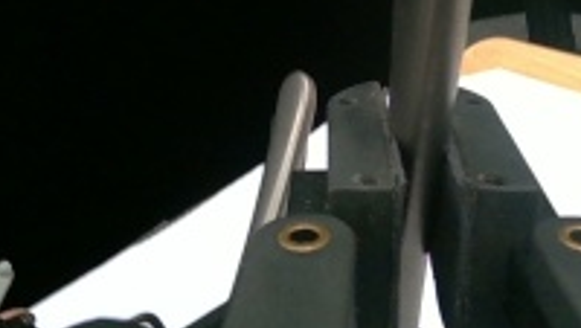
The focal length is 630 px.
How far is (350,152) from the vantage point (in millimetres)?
88

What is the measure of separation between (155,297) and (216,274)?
0.04 metres

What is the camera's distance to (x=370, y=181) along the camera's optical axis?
0.08 m

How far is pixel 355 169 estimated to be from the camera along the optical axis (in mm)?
83

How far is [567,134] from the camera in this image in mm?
432

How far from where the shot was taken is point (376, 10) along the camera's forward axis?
1448mm

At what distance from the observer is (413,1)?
7.8cm

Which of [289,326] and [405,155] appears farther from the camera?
[405,155]

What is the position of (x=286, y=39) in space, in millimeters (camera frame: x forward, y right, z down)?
(1330, -7, -266)

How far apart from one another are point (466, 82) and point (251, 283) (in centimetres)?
50.1

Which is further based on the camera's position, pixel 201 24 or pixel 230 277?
pixel 201 24

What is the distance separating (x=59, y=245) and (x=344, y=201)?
120.7 centimetres

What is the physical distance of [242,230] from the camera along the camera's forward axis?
472mm

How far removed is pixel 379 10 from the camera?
1452 mm

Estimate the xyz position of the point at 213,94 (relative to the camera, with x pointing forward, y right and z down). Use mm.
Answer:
(1276, -150, -141)

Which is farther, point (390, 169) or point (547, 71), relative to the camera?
point (547, 71)

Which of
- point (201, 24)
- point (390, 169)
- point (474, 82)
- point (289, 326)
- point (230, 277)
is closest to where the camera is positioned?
point (289, 326)

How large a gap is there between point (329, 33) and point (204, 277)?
40.33 inches

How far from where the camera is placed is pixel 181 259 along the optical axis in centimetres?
46.9

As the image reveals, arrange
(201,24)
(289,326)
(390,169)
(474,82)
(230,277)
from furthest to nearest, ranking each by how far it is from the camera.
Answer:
(201,24) > (474,82) > (230,277) > (390,169) > (289,326)

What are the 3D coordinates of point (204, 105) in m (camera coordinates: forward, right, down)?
(1.273, -0.166, -0.118)

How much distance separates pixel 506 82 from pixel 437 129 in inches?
18.11
